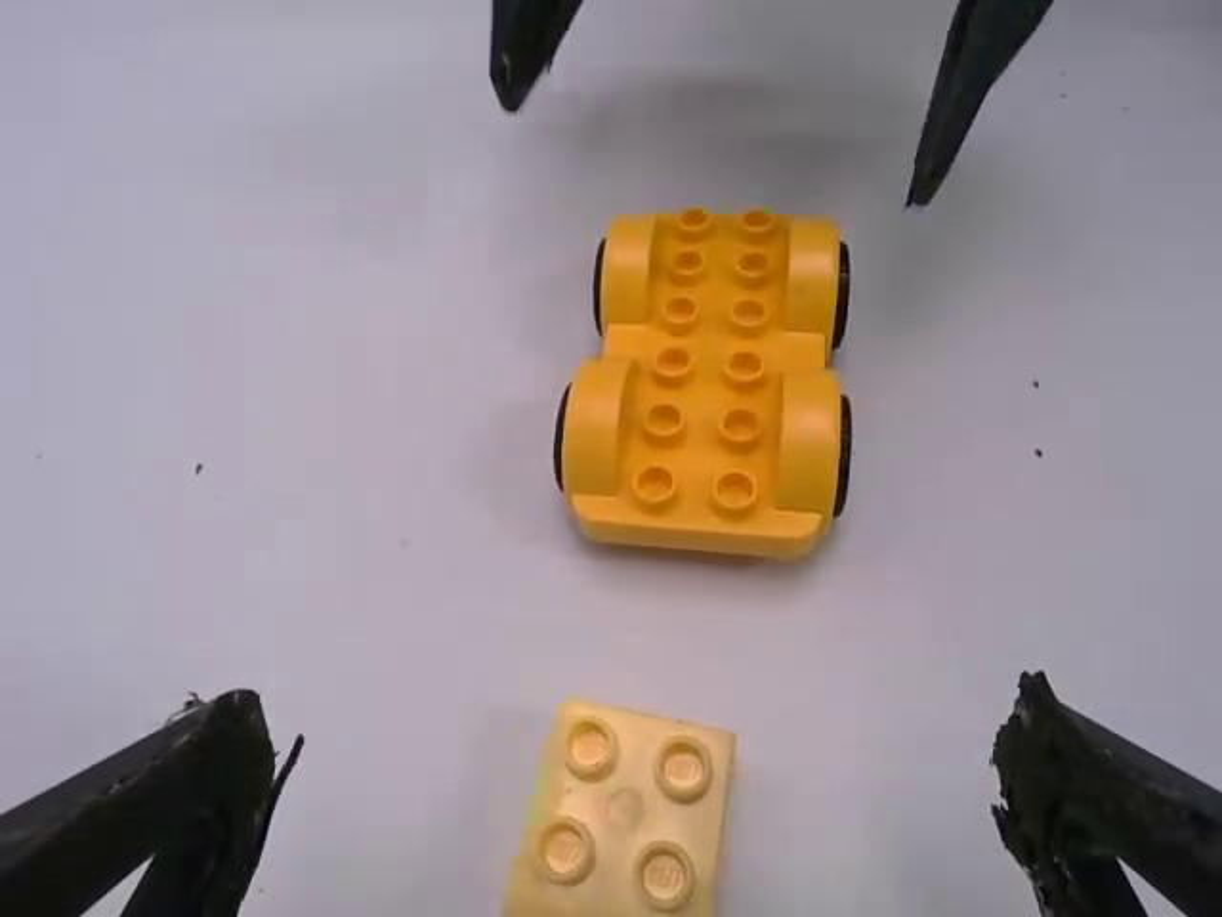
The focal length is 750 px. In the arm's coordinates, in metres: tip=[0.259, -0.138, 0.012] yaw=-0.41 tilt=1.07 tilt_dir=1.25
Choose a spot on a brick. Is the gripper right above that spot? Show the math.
Brick: at (625, 816)
Where the gripper would land: (664, 793)
Offset right in the image ~ -0.006 m
Offset up in the image ~ -0.004 m
Image right, in the arm's axes = (cos(yaw), sin(yaw)) = (cos(-0.41), sin(-0.41)) = (0.917, -0.399)
Image up, in the arm's axes = (-sin(yaw), cos(yaw)) = (0.399, 0.917)
Move = offset right * image right + offset up * image up = -0.006 * (0.917, -0.399) + (-0.004) * (0.399, 0.917) = (-0.007, -0.001) m
Goal = tip + move = (0.259, -0.138) + (-0.007, -0.001) = (0.252, -0.139) m
Length of the move = sqrt((-0.007)**2 + (-0.001)**2) = 0.007 m
Lined up (within 0.02 m)? 0.007 < 0.02, so yes
